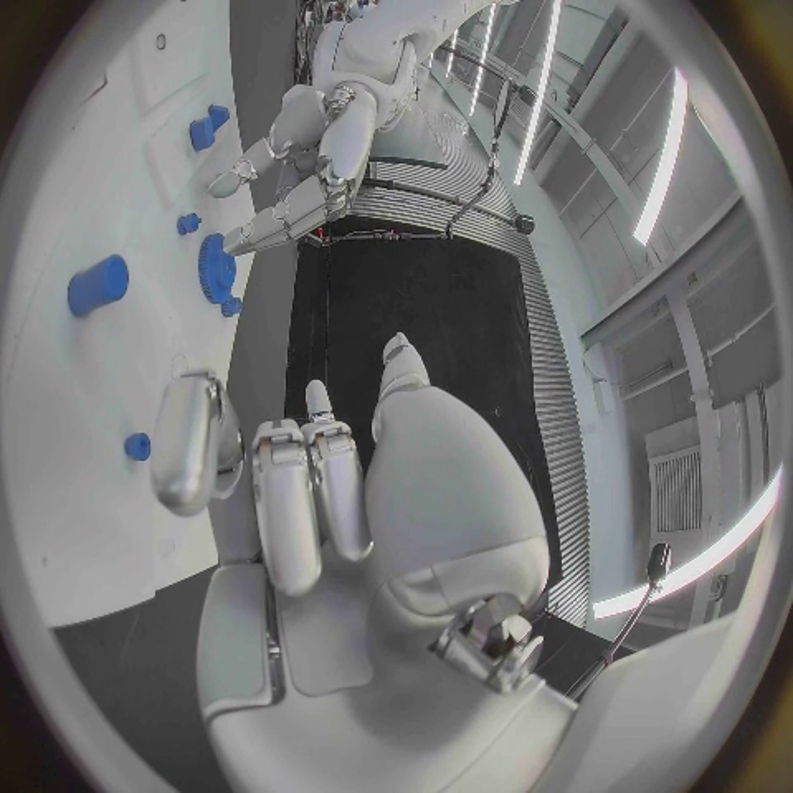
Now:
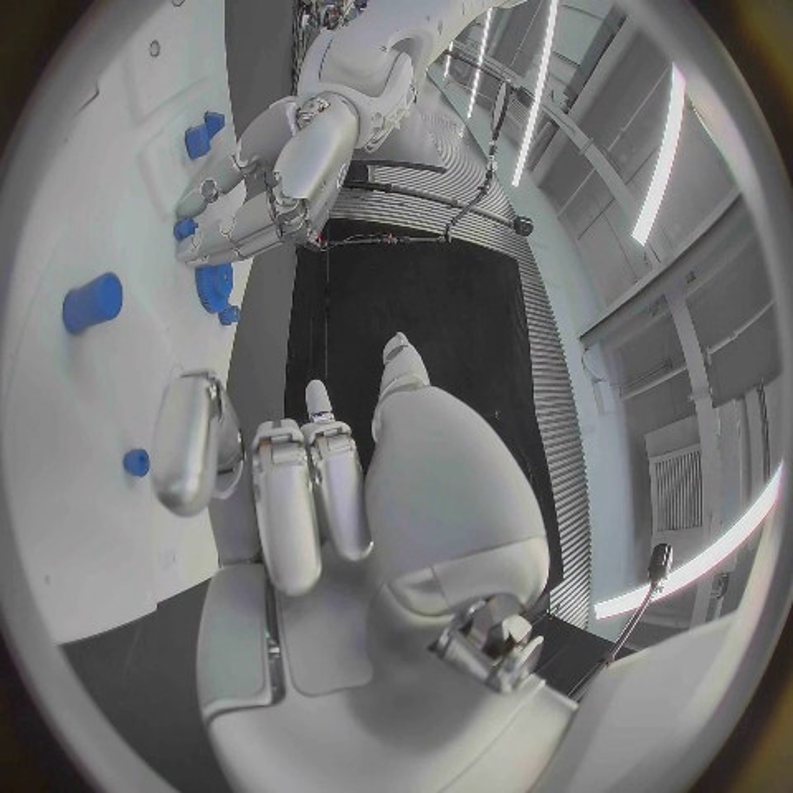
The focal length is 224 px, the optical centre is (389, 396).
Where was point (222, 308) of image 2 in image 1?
[224, 299]
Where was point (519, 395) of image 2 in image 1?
[519, 393]
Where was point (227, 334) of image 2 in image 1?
[228, 327]
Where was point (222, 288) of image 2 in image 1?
[224, 279]
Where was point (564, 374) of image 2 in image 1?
[564, 372]
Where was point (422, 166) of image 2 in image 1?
[423, 162]
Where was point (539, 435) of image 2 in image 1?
[539, 433]
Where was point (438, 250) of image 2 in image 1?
[440, 247]
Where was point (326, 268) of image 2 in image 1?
[327, 264]
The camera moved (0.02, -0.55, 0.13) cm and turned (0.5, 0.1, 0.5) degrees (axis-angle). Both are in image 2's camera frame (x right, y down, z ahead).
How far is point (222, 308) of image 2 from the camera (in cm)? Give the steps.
Match in image 1: (224, 299)
Lens distortion: too large to triangulate
Depth ≈ 20.4 cm
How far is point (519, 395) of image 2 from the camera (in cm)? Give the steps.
Match in image 1: (519, 393)
Lens distortion: too large to triangulate
Depth ≈ 116.8 cm
